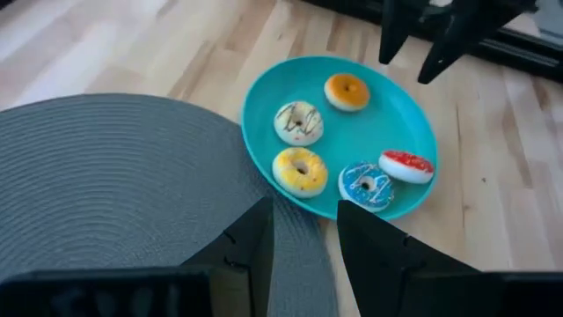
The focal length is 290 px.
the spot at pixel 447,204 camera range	0.286m
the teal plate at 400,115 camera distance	0.321m
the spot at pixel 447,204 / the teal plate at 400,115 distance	0.107m
